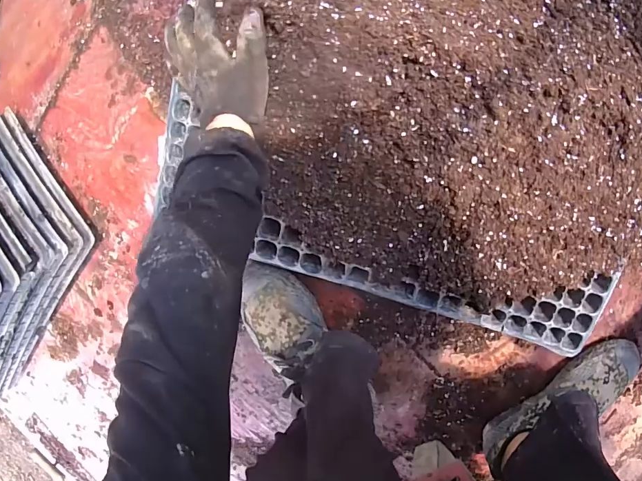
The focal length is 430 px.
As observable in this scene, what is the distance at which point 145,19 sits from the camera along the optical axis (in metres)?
0.446

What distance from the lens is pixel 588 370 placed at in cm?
41.6

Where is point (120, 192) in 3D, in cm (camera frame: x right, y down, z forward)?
(-27.4, -6.9, 53.1)

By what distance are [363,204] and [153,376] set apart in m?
0.247

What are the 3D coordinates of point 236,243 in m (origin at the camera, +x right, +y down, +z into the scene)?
(-0.065, 0.002, 0.325)

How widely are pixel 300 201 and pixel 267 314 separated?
0.143 metres

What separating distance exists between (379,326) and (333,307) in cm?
6.0

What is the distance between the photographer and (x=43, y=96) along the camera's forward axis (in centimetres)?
51.9

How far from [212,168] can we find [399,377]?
351mm

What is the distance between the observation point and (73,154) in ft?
1.750

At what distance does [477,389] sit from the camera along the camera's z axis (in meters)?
0.499

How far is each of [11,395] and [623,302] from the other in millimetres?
1220

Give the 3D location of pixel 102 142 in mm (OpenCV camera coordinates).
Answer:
(-300, -137, 517)

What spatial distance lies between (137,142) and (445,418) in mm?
546

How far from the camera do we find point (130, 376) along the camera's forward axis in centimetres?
24.5

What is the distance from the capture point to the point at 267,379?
0.574 metres

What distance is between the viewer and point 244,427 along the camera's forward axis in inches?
23.77

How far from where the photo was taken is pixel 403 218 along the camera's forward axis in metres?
0.392
